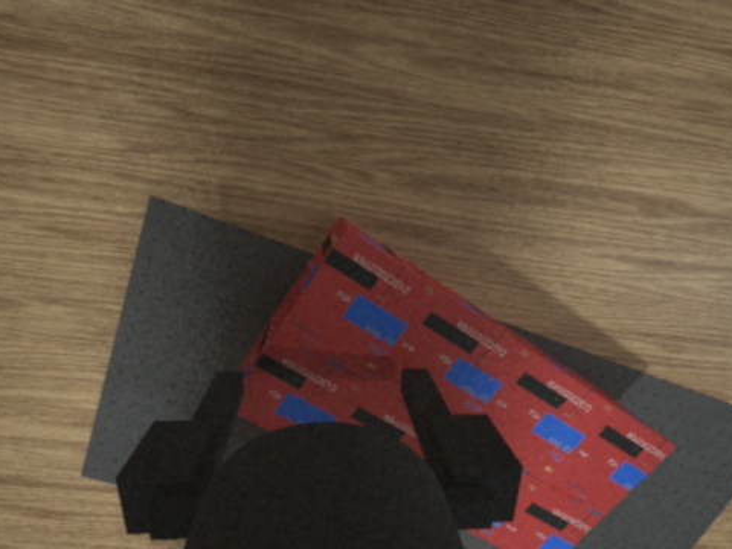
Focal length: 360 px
Prompt: What's the range from the camera to pixel (x=307, y=139)?
Options: 196 millimetres | 114 millimetres
Response: 196 millimetres

Prompt: Estimate the camera's range to the box seen at (x=473, y=369).
Options: 408 millimetres | 193 millimetres
Response: 193 millimetres

Prompt: what is distance between pixel (x=407, y=48) and pixel (x=171, y=202)
Options: 494 millimetres | 153 millimetres | 275 millimetres
Response: 153 millimetres

Prompt: Tell me how far into the scene pixel (x=211, y=44) sits, measured from the camera.
Options: 110 millimetres | 42 millimetres | 68 millimetres | 176 millimetres
Response: 176 millimetres

Prompt: Find the distance between pixel (x=14, y=224) and the camera.
Options: 184 millimetres | 85 millimetres
Response: 184 millimetres

